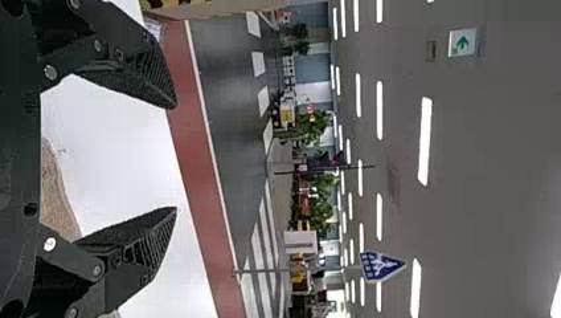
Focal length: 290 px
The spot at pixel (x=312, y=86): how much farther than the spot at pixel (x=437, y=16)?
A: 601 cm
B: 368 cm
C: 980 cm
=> C
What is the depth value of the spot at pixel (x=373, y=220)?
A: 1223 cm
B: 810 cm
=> B
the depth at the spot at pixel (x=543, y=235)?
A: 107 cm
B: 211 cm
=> B
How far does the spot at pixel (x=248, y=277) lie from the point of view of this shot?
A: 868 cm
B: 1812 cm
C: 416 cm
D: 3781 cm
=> C
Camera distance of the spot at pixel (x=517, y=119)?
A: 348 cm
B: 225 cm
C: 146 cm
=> B
